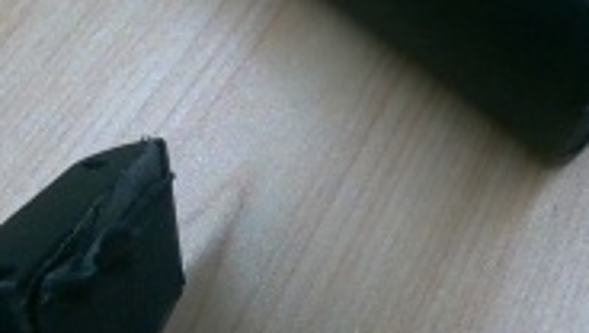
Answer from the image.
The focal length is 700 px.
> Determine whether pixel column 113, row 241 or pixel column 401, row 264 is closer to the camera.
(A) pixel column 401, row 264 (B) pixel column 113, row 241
B
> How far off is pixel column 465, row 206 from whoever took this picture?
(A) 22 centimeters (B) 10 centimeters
B
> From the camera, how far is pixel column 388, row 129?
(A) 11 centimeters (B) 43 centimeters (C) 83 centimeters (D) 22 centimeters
A
